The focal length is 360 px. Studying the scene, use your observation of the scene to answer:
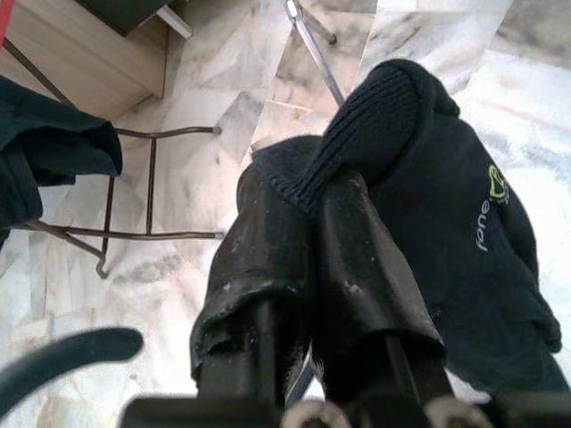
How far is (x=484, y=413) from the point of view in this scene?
0.068 m

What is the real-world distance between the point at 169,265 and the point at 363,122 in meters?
1.294

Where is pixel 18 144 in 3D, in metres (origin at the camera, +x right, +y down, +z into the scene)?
(-0.407, -0.100, 0.549)

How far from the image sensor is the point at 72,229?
1.111 metres

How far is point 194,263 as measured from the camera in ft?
3.981

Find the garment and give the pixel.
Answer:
[446, 223]

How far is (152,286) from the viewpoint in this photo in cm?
130.2

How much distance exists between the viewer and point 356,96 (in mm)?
80

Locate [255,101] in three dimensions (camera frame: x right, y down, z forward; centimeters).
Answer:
(-10.3, -37.6, 124.6)

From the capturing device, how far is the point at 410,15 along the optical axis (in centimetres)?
101.0

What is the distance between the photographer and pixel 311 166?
0.238ft

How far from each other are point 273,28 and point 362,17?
35.1 centimetres

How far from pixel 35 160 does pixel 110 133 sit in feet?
0.486

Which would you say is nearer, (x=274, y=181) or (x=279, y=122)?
(x=274, y=181)

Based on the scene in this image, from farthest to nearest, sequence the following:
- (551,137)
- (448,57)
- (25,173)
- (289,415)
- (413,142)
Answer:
(448,57), (551,137), (25,173), (413,142), (289,415)

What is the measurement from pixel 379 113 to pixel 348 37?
1156 millimetres

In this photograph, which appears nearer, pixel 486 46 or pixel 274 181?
pixel 274 181

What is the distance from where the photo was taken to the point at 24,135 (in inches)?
22.44
